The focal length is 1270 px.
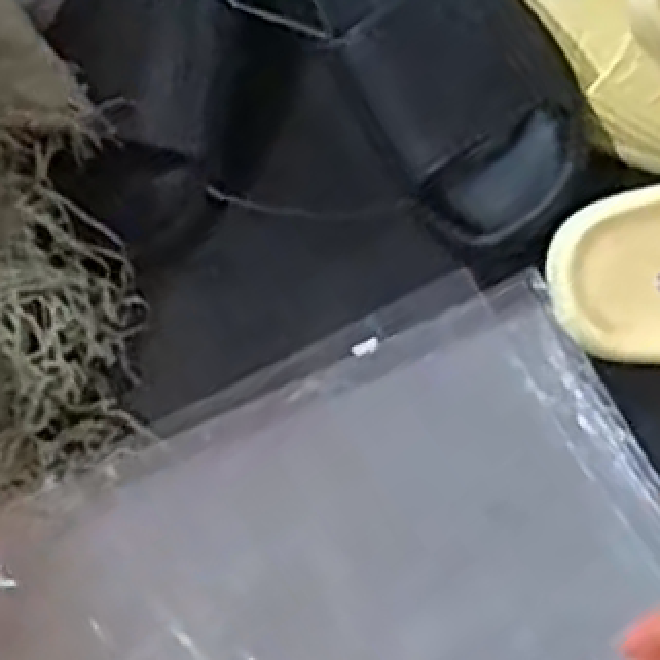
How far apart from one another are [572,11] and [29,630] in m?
0.428

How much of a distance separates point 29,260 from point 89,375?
61 mm

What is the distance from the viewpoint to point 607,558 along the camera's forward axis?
0.577 m

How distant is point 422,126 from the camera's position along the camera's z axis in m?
0.652

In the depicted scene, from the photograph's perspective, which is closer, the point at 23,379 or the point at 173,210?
the point at 23,379

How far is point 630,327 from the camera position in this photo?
618 millimetres

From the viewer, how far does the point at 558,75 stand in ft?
2.129

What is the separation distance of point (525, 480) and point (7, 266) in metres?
0.261

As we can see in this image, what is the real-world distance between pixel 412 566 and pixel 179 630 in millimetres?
105

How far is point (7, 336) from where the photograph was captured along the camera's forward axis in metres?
0.579

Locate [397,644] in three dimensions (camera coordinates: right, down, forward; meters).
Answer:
(0.029, 0.136, 0.556)

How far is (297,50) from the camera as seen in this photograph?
26.34 inches

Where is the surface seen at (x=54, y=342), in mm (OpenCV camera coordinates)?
(-128, 6, 590)

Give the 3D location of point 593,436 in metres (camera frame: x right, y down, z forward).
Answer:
(0.123, 0.050, 0.599)

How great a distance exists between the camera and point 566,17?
2.298 ft

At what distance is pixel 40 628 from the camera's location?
21.45 inches

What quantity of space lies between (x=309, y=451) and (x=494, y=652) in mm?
121

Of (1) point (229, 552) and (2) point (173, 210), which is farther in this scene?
(2) point (173, 210)

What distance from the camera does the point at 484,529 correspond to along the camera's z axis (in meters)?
0.578

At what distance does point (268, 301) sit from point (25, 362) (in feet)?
0.444

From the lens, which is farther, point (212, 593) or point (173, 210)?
point (173, 210)
